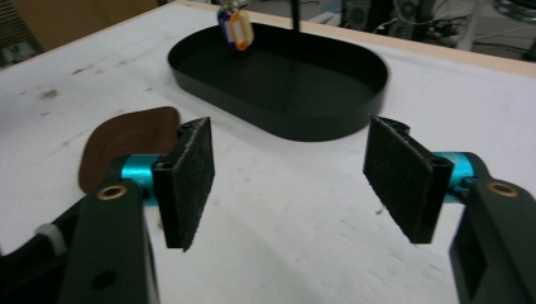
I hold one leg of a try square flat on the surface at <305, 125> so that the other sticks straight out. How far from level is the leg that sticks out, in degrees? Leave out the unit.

2

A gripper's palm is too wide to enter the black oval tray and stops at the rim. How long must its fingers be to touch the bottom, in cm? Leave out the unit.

3

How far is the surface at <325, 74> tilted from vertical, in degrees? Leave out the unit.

89

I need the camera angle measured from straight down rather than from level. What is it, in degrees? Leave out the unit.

45

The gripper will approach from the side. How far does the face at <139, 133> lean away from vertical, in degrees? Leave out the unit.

88

